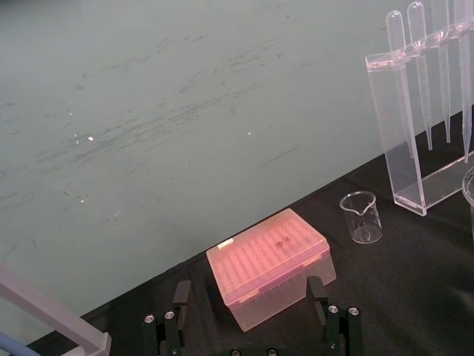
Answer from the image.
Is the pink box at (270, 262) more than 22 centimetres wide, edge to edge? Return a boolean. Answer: False
